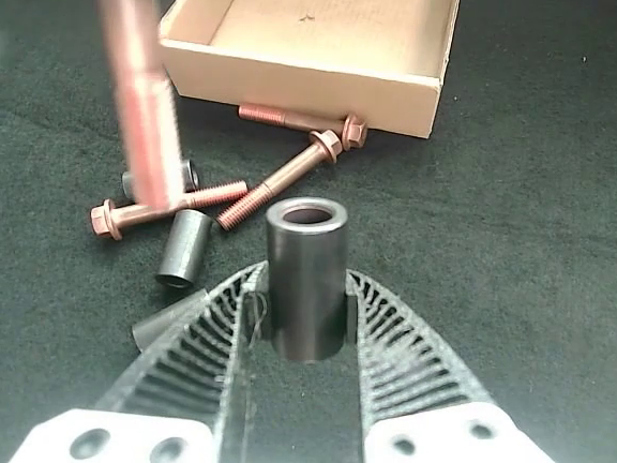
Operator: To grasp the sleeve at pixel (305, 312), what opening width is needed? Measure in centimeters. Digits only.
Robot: 1.8
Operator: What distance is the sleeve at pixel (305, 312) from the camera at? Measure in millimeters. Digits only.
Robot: 116
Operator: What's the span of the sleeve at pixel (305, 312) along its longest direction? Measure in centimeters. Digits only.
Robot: 4.1
